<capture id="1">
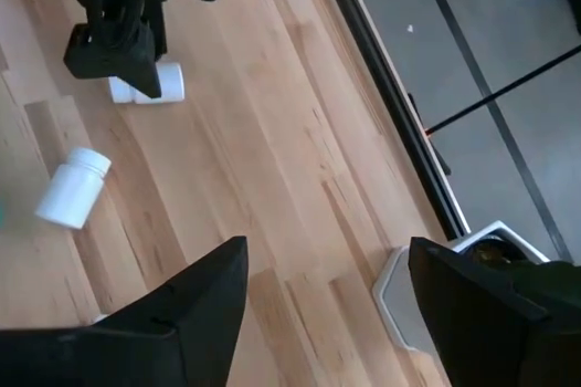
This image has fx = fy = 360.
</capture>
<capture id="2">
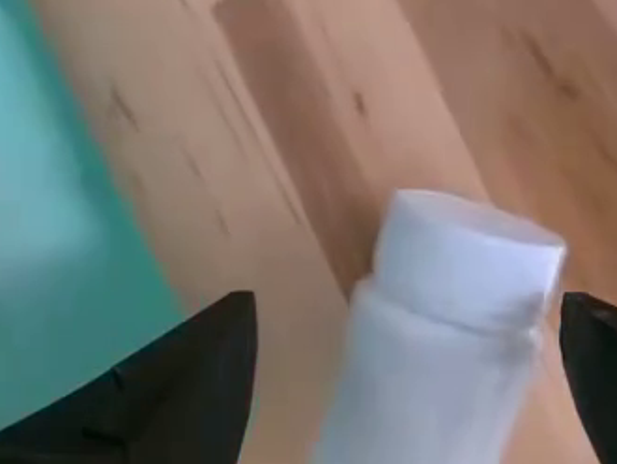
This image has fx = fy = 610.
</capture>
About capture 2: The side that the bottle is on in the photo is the right.
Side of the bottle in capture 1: left.
